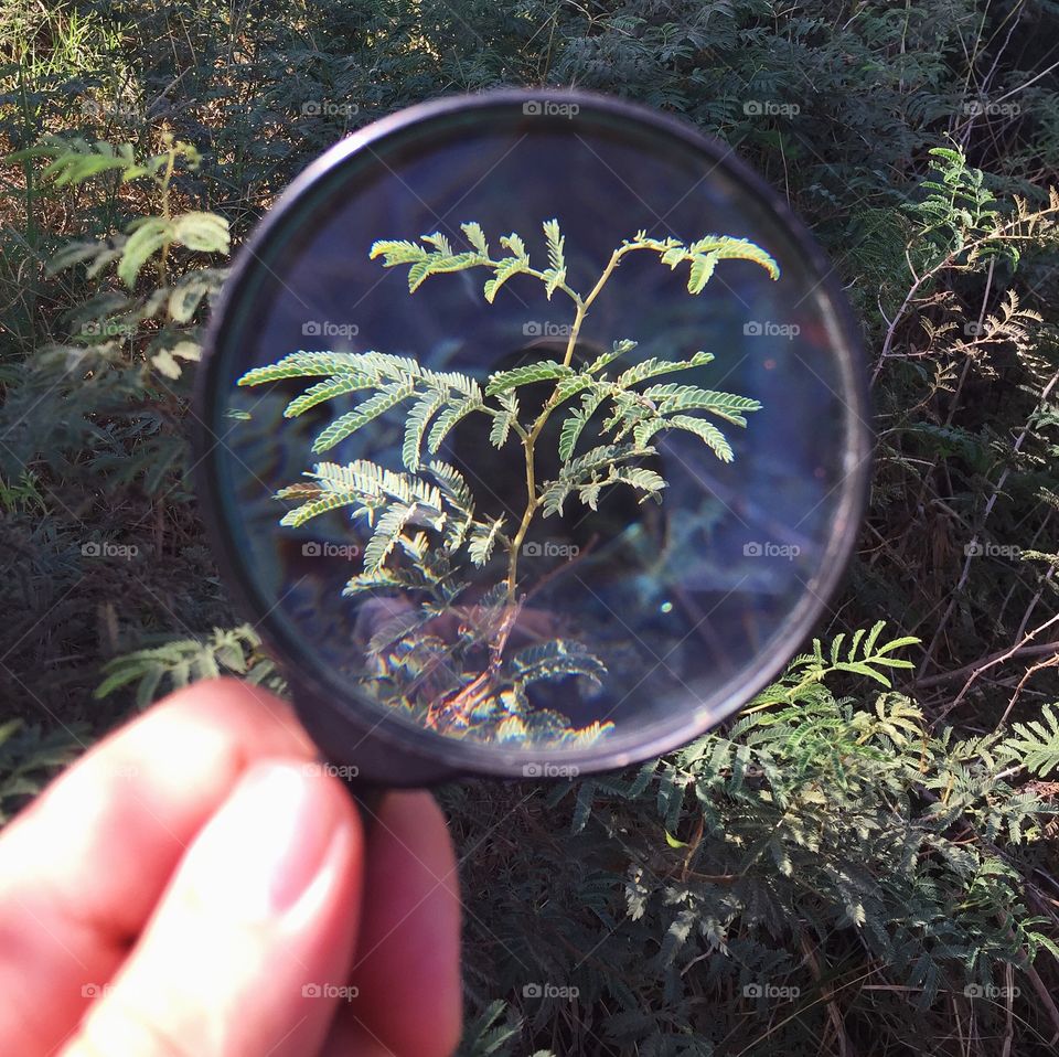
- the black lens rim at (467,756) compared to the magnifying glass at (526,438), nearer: black lens rim
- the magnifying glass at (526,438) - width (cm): 8
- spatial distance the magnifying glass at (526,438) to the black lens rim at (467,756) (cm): 4
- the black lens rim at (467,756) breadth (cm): 8
